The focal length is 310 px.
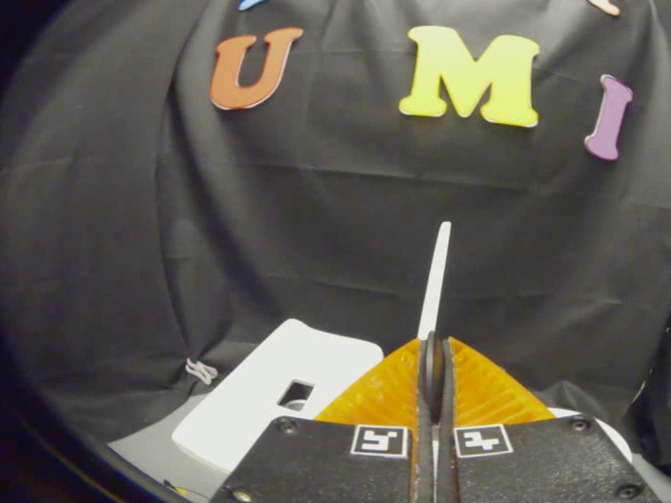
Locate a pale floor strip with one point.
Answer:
[150,452]

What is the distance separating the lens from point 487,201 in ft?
2.555

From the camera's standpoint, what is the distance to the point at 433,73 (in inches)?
26.94

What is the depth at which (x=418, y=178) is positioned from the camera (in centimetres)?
81.1

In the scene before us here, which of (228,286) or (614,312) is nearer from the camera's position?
(614,312)

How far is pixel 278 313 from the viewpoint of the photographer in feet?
3.705

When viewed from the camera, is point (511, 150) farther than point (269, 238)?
No

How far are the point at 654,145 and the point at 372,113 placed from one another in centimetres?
93.4

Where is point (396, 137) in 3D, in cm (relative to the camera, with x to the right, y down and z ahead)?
(15.6, -36.0, 78.5)

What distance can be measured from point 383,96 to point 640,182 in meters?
0.884

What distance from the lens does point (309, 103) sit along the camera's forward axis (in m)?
0.817

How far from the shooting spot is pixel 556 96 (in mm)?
599

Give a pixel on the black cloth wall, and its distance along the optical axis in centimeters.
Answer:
(355, 235), 92.6 centimeters

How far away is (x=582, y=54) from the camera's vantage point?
19.90 inches

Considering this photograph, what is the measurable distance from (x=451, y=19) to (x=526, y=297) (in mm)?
1059

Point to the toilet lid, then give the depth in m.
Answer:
(253, 389), 0.340 m

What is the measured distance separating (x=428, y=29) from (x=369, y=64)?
218 mm

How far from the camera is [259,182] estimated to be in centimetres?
94.9

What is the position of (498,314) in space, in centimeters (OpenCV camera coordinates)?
(52.5, 25.8, 90.1)

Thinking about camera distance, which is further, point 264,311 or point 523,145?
point 264,311
